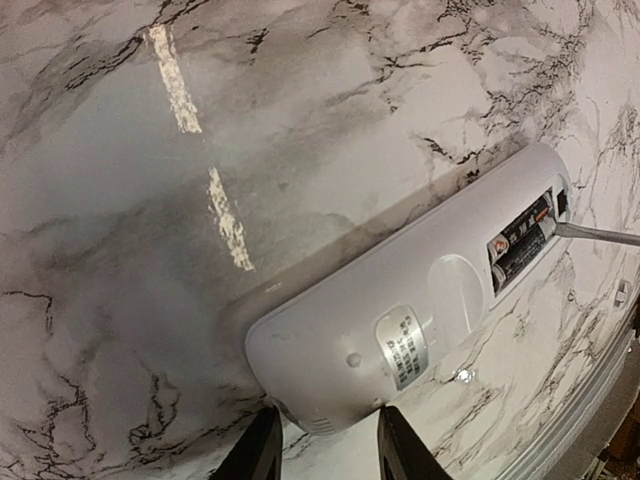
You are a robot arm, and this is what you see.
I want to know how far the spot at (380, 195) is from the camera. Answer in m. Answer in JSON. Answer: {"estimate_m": 0.098}
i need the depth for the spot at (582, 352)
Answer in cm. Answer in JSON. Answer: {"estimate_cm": 21.1}
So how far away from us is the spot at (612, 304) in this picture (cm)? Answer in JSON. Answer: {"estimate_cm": 22.9}
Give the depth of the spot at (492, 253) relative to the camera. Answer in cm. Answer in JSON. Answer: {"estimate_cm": 9.5}
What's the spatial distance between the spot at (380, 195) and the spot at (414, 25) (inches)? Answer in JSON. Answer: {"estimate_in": 2.3}
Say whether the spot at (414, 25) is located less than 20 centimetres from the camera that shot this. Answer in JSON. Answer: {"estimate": true}
